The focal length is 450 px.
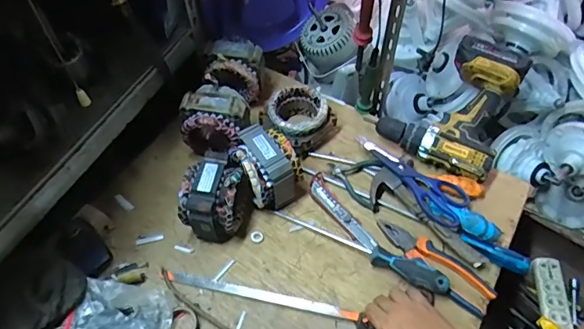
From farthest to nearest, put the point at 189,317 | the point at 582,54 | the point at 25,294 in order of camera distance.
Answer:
the point at 582,54, the point at 189,317, the point at 25,294

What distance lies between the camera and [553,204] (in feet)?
2.88

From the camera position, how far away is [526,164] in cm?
81.9

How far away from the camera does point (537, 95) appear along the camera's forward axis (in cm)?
80.6

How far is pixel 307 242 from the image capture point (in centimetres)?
70.0

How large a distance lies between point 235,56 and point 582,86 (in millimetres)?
600

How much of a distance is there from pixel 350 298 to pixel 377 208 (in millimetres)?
149

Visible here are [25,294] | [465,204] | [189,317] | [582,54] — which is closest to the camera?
[25,294]

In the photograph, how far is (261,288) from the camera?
66.4 cm

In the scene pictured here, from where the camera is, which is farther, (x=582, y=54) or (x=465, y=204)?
(x=582, y=54)

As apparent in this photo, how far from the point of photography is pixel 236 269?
0.68 m

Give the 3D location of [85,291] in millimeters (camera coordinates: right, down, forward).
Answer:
(-276, 170, 607)

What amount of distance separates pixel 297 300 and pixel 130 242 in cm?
27.3

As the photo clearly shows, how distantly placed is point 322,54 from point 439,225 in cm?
40.2

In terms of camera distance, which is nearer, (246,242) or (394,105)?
(246,242)

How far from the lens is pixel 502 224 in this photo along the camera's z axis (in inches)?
28.76

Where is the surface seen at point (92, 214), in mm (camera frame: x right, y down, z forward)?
(-303, 76, 691)

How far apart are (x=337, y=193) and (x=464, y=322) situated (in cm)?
26.5

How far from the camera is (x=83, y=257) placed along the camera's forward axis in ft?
2.18

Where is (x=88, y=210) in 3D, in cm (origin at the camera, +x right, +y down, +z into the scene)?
(-30.9, 7.0, 69.1)

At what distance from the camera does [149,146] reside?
81.3 centimetres

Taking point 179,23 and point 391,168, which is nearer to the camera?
point 391,168

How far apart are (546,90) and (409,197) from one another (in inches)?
12.99
